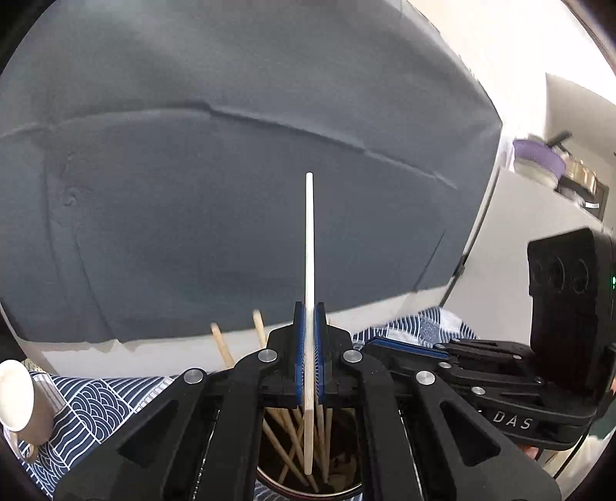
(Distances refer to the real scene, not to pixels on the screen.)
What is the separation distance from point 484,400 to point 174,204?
28.6 centimetres

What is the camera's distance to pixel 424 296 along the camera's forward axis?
686 millimetres

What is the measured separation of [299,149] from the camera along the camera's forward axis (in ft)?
0.845

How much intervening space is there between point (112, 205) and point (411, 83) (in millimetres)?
437

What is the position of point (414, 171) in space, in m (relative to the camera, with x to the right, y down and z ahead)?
(0.191, -0.141, 0.372)

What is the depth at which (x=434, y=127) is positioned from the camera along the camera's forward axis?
1.136ft

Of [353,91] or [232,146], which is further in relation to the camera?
[353,91]

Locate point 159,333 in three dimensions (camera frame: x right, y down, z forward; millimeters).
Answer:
(-215, 120, 285)

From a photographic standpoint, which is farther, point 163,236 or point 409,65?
point 409,65

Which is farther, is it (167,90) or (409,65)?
(409,65)

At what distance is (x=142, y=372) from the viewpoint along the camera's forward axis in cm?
28.1

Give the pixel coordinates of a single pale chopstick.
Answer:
(309, 239)

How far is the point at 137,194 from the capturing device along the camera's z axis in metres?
0.193

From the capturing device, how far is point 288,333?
8.8 cm

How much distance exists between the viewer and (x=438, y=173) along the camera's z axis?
414mm

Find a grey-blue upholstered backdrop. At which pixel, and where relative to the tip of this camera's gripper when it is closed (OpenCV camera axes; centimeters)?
(239, 200), offset (-7.5, -9.1, 12.5)

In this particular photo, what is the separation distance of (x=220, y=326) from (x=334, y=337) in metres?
0.302

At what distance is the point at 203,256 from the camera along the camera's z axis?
26.7 cm

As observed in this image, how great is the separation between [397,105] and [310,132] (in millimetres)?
157

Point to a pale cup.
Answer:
[19, 397]
